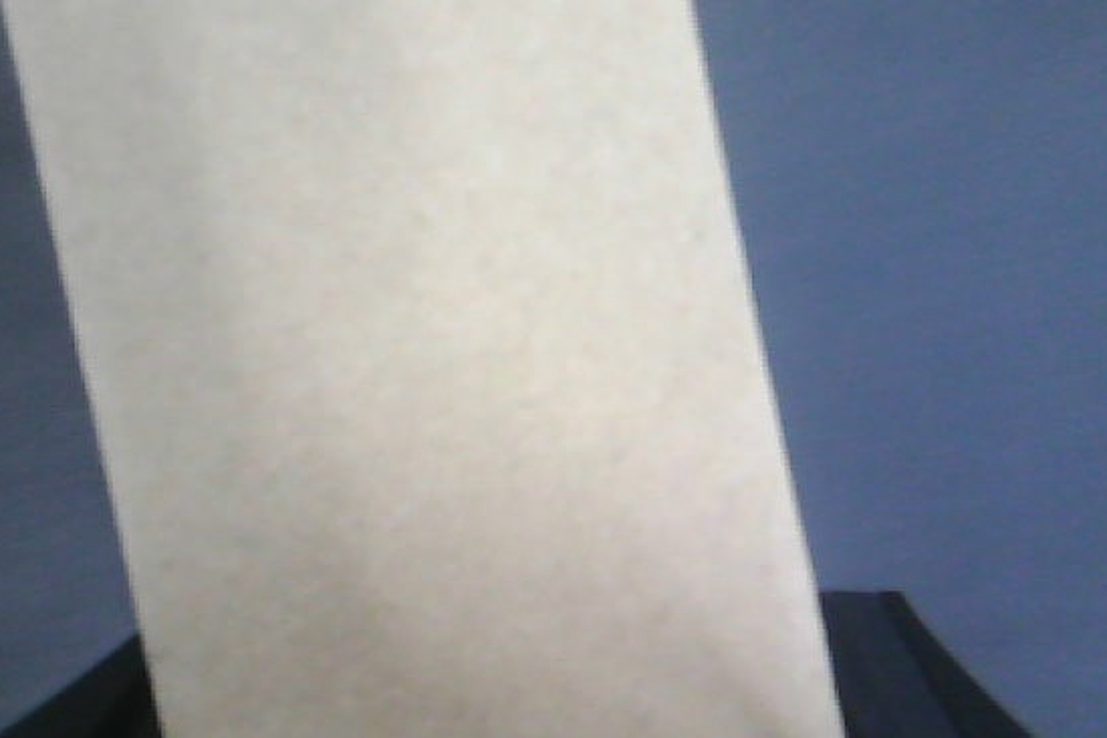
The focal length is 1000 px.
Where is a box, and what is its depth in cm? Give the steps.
Location: (432, 422)
Opposite edges: (109, 486), (760, 349)
Size in the image = √((760 - 109)² + (486 - 349)²) = 665 px
True size ≈ 5.4 cm
Distance = focal length × true size / size in the image = 1000 × 5.4 / 665 = 8.1 cm
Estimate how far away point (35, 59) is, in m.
0.079
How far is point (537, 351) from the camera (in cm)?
8.0
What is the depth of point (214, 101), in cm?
7.8
